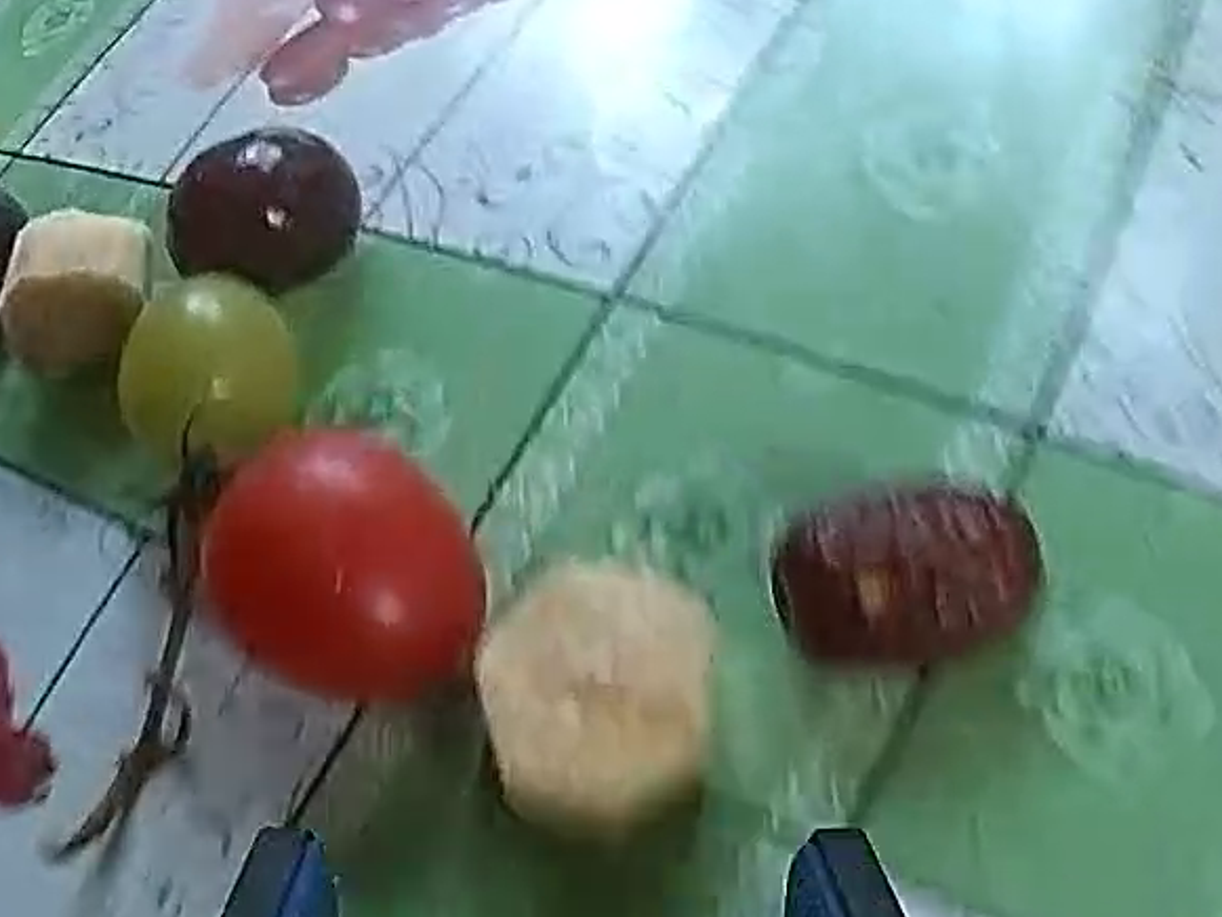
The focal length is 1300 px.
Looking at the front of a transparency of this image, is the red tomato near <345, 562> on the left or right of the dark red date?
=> Left
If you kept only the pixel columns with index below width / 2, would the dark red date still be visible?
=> No
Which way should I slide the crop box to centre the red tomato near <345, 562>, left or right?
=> Left
